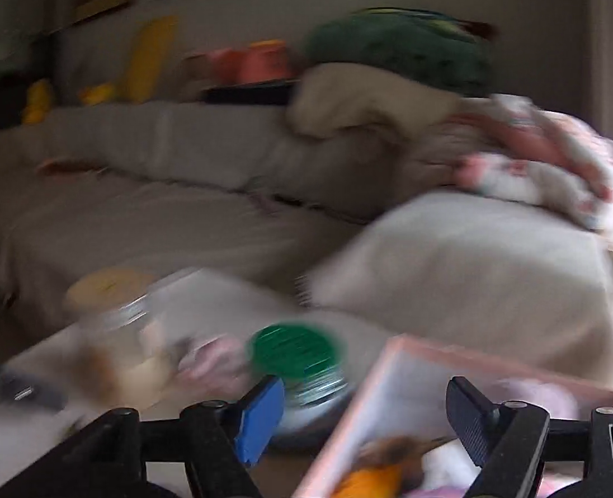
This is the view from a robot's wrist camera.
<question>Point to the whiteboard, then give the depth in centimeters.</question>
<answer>no whiteboard in view</answer>
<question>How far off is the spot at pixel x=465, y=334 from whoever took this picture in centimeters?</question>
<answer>37.3</answer>
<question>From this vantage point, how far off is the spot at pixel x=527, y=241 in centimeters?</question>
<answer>35.9</answer>
